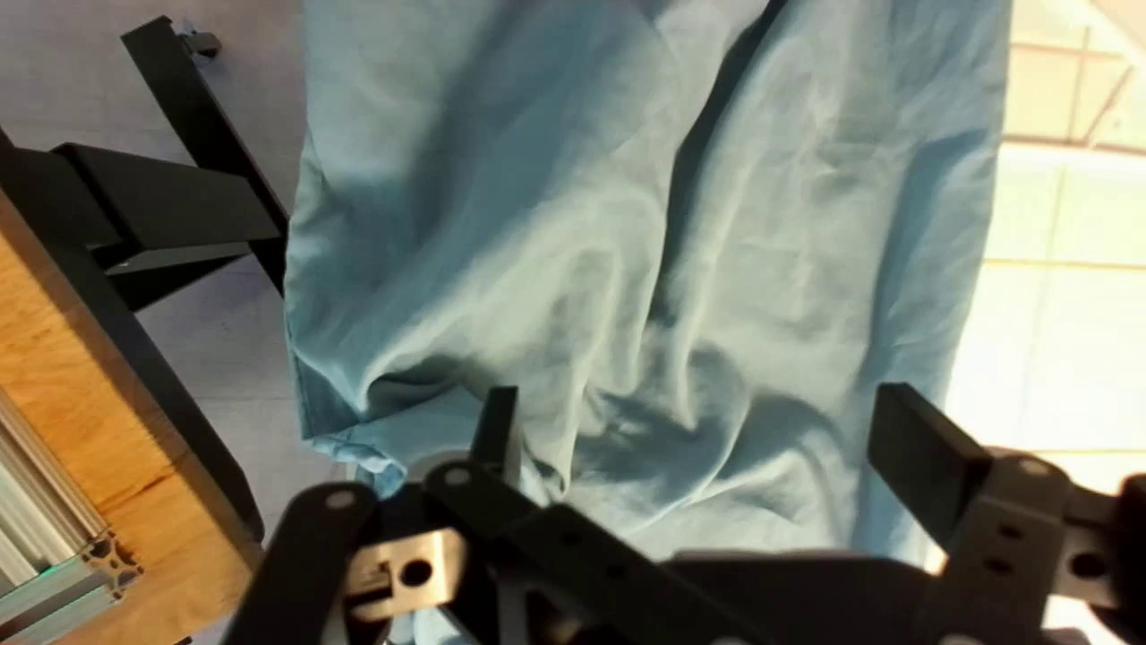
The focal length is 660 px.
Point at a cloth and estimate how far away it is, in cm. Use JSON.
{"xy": [573, 234], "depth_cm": 27.5}
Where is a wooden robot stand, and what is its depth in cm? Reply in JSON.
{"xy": [135, 485], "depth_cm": 41.2}
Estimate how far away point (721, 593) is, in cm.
8.9
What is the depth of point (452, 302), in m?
0.269
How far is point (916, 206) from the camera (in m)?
0.329
